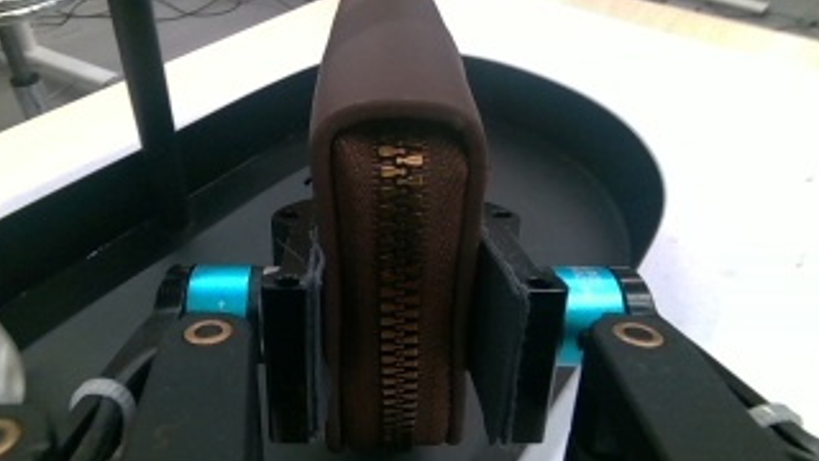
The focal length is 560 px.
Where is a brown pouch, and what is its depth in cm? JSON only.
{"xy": [397, 139], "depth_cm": 8.0}
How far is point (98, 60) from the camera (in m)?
1.708
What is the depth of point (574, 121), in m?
0.232
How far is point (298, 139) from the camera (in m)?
0.250
